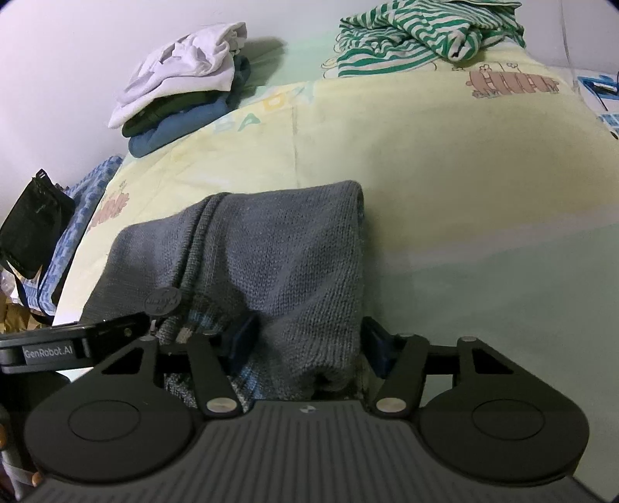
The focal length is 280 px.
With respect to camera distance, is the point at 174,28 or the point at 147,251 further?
the point at 174,28

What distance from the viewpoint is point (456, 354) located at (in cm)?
7.8

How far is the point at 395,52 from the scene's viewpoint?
304 millimetres

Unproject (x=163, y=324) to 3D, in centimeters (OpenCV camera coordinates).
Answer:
(-6.8, 3.4, 12.2)

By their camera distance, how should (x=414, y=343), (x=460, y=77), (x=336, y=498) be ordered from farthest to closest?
(x=460, y=77) > (x=414, y=343) > (x=336, y=498)

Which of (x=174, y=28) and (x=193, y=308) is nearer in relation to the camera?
(x=193, y=308)

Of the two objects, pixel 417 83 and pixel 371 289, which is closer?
pixel 371 289

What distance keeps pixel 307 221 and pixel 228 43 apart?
388 mm

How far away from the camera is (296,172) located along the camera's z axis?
0.860 feet

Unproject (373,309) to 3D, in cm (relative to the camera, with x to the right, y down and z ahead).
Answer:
(4.0, 3.5, 17.0)

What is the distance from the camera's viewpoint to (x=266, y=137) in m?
0.316

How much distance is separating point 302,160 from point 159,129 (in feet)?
1.008

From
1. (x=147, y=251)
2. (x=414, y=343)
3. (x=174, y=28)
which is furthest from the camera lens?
(x=174, y=28)

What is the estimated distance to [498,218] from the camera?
0.543 feet

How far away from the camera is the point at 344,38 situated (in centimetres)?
39.7

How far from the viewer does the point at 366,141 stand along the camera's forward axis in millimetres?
250

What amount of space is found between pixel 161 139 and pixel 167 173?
0.338 feet

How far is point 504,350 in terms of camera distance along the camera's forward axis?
12.7 cm

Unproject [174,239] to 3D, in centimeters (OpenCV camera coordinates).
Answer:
(-8.7, -0.8, 17.6)

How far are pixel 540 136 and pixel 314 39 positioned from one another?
1.522ft

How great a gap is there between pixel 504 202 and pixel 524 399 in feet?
0.535

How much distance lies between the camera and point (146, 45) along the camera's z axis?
17.80 inches

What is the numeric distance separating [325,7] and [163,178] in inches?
17.43
